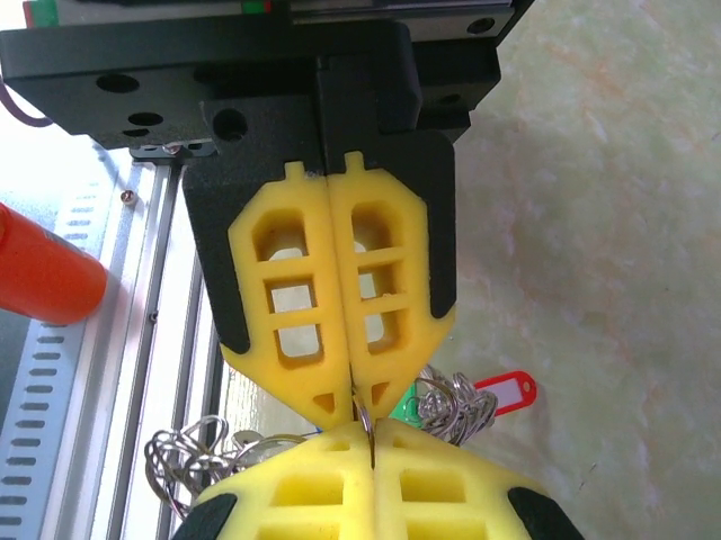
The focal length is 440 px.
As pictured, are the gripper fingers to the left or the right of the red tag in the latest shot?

left

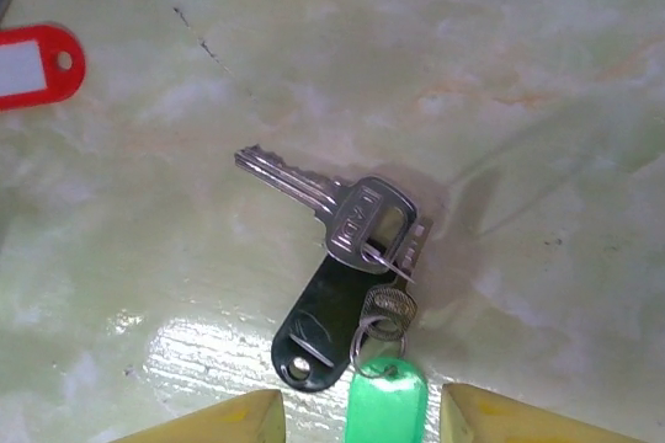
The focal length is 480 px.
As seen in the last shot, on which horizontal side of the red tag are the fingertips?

right

